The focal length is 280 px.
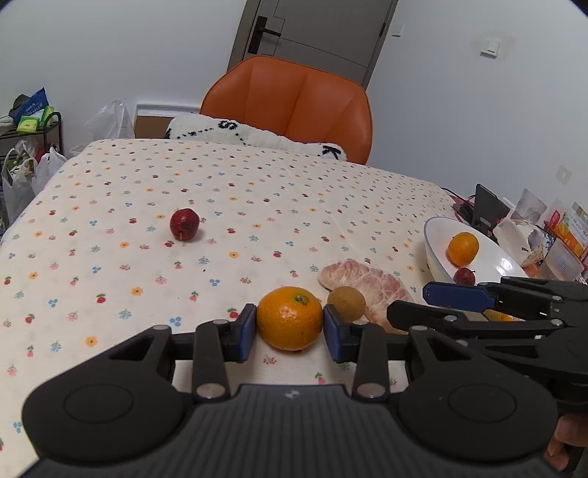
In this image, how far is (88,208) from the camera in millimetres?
201

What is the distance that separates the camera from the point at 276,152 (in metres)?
0.424

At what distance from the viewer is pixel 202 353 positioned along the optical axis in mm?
80

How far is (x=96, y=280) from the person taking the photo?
0.151 m

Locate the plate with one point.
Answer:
(434, 253)

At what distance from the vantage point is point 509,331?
0.312ft

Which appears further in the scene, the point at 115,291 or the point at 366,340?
the point at 115,291

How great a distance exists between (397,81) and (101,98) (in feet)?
5.619

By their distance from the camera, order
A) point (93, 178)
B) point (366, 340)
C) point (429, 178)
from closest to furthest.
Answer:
point (366, 340)
point (93, 178)
point (429, 178)

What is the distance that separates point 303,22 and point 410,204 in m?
1.444

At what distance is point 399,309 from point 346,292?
39mm

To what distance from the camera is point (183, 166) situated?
30.7cm

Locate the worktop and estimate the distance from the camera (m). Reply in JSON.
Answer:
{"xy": [146, 191], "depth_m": 0.248}

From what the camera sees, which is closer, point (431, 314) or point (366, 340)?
point (366, 340)

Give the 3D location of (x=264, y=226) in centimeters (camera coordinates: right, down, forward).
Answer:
(-2.5, -1.8, 25.5)

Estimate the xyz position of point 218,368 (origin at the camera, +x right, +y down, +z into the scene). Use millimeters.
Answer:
(-21, 35, 70)

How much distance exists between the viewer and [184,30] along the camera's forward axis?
3.436ft

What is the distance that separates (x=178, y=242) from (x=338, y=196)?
221mm

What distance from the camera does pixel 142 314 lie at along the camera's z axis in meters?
0.147
